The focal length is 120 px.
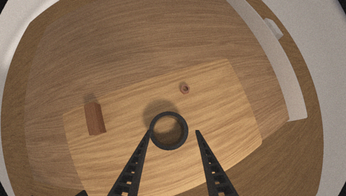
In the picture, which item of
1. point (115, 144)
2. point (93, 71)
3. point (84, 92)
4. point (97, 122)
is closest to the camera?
point (97, 122)

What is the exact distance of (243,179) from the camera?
1005 mm

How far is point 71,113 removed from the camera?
30.0 cm

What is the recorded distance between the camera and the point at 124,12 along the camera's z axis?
1.437ft

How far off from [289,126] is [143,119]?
224.0cm

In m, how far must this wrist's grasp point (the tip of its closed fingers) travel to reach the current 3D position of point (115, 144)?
0.23

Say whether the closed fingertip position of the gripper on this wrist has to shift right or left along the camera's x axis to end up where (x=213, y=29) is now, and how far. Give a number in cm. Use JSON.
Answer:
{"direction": "right", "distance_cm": 18.1}

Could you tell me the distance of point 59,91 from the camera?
312 mm

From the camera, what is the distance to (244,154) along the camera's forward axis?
325mm

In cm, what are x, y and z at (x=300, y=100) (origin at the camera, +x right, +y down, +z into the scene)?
(57.1, 1.0, 31.3)

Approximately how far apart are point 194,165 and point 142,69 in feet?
1.09

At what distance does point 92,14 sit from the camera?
425 mm

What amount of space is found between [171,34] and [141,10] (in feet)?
0.74

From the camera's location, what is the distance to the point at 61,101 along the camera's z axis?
0.998 feet

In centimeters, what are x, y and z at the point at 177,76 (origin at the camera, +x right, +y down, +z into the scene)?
(1.3, -6.7, 37.1)

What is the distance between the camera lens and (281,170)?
1049 mm

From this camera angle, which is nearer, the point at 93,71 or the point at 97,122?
the point at 97,122

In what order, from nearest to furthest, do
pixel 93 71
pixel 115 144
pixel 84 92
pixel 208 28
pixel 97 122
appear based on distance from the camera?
pixel 97 122
pixel 115 144
pixel 84 92
pixel 93 71
pixel 208 28

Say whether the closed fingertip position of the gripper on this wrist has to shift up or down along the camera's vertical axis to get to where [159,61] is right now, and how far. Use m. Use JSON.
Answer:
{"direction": "up", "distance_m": 0.169}

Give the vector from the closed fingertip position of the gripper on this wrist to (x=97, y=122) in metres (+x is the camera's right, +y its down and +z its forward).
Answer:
(-0.202, 0.018, 0.103)

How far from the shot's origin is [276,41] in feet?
1.23

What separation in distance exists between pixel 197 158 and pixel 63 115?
0.47 meters

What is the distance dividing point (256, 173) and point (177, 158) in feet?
4.89

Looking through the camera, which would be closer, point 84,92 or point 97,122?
point 97,122

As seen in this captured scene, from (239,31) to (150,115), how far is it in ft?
1.92

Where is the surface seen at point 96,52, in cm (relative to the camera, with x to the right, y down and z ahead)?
(-29.2, -17.4, 36.7)
